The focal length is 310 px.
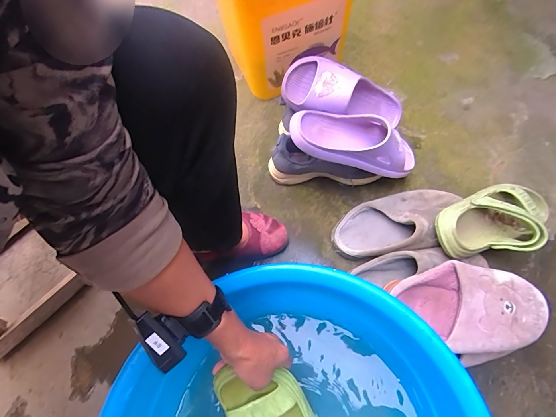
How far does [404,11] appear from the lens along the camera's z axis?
0.846 m

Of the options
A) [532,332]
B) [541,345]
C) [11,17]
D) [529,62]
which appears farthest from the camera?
[529,62]

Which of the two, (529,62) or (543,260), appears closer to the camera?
(543,260)

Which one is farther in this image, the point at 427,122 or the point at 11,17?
the point at 427,122

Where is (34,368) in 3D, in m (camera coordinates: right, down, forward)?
(-0.438, 0.288, 0.555)

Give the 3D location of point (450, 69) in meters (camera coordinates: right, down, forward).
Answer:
(0.421, -0.338, 0.770)

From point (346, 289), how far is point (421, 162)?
39.5 centimetres

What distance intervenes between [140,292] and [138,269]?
34mm

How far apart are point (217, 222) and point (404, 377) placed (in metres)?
0.352

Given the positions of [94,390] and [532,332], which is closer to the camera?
[532,332]

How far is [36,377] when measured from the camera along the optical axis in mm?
550

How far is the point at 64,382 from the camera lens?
0.546 meters

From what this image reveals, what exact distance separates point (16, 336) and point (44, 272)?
4.83 inches

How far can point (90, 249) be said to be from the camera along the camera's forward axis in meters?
0.258

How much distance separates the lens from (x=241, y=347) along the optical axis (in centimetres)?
36.8

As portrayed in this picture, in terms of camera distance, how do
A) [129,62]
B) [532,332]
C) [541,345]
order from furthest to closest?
[541,345] → [532,332] → [129,62]

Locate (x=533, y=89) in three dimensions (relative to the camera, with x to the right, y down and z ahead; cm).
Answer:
(59.6, -27.9, 74.0)

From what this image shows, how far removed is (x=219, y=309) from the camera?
0.347 metres

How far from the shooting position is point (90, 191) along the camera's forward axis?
0.738 feet

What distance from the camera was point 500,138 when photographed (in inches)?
27.24

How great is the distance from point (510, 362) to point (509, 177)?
355 mm

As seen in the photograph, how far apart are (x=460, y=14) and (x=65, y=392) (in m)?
1.255

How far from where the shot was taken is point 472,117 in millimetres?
709
